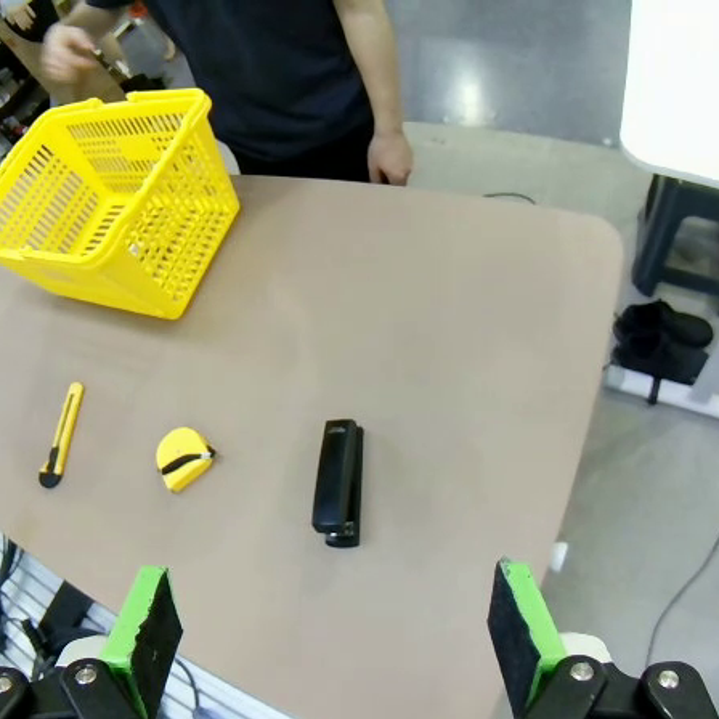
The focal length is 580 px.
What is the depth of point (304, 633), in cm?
52.1
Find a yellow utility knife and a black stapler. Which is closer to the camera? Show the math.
Yellow utility knife: pixel (50, 474), depth ≈ 68.3 cm
Black stapler: pixel (339, 474), depth ≈ 52.8 cm
Depths: 52.8 < 68.3
Closer to the camera: black stapler
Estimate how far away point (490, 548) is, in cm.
49.9
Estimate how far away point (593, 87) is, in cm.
182.0
